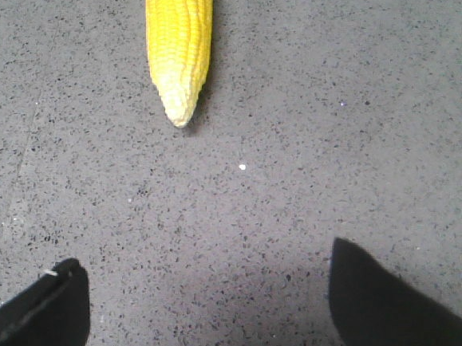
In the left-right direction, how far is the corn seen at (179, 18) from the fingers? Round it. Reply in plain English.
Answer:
About 2 cm to the left.
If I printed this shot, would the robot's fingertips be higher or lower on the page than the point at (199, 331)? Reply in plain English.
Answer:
The robot's fingertips are higher in the shot.
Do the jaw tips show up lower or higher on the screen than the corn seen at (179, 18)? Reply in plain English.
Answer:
In the picture, the jaw tips appear lower than the corn seen at (179, 18).
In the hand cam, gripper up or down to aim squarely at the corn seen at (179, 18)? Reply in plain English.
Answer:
Go up to aim at the corn seen at (179, 18).
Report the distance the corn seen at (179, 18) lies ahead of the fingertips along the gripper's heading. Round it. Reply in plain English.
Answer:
19 cm forward.
